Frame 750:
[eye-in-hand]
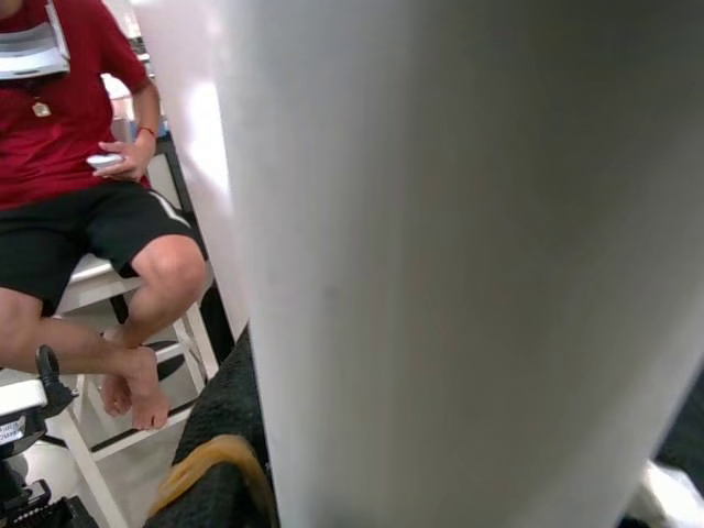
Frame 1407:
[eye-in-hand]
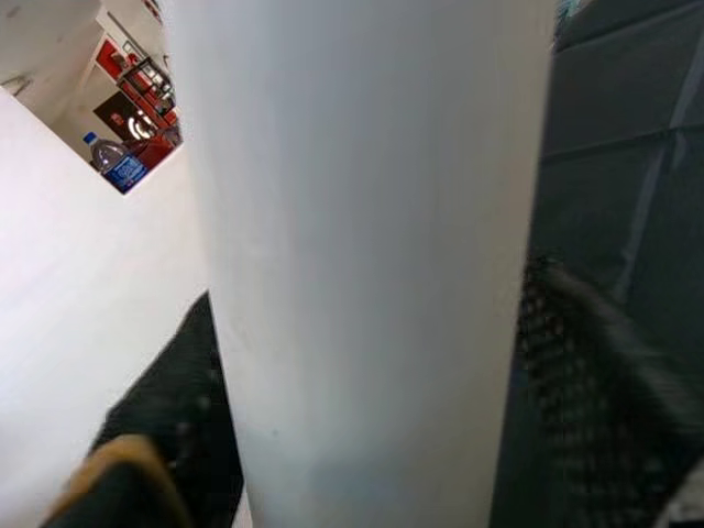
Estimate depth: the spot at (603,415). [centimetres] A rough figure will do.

6 cm

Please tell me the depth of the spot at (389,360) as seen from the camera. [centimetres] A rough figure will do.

5 cm

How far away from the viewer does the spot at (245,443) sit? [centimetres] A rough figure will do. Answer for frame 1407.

6 cm

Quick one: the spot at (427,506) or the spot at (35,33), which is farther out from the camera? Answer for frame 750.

The spot at (35,33)

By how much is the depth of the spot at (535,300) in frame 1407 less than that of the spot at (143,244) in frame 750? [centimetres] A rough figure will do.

86 cm

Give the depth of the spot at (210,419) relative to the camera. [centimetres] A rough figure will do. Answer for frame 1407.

6 cm

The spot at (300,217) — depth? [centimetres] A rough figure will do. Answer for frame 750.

5 cm

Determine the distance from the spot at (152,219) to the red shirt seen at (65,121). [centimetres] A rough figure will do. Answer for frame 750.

26 cm

